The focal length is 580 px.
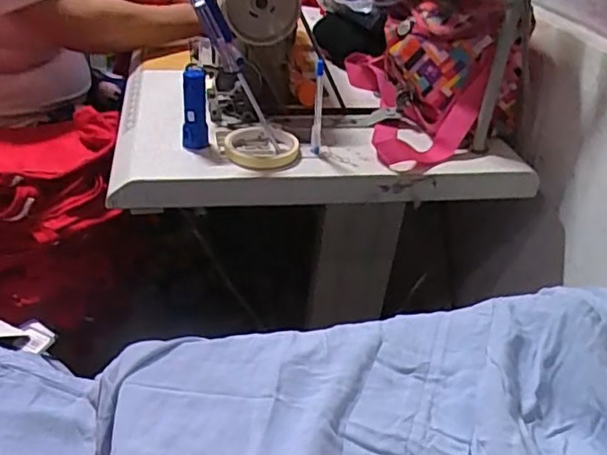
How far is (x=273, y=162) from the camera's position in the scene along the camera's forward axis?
27.65 inches

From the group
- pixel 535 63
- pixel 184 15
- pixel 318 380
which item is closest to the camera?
pixel 318 380

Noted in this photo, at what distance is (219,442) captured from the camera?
0.382 meters

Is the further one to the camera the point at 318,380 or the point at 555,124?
the point at 555,124

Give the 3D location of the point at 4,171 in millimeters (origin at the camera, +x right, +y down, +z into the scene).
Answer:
(-413, -77, 786)

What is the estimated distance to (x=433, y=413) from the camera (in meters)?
0.418

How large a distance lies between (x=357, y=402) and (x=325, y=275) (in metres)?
0.519

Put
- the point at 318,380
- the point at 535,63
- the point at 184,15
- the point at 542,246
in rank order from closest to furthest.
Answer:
1. the point at 318,380
2. the point at 535,63
3. the point at 542,246
4. the point at 184,15

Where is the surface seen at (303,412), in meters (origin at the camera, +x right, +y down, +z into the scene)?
(0.000, 0.128, 0.404)

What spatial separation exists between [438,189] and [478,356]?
0.330 meters

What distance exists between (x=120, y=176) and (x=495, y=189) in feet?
1.529

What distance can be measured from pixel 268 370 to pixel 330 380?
4.6 cm

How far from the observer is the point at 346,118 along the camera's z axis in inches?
33.33

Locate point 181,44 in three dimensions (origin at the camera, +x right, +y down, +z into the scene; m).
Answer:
(-0.222, -0.333, 1.048)

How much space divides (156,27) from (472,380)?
2.667 feet

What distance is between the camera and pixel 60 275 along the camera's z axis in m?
0.833

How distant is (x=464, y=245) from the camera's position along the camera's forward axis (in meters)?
0.929

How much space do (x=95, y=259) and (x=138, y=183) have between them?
0.243 metres

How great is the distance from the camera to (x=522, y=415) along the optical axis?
420 millimetres

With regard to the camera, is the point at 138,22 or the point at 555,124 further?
the point at 138,22

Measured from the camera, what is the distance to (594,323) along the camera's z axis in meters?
0.445

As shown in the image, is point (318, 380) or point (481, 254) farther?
point (481, 254)

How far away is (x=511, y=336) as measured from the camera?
0.459 meters
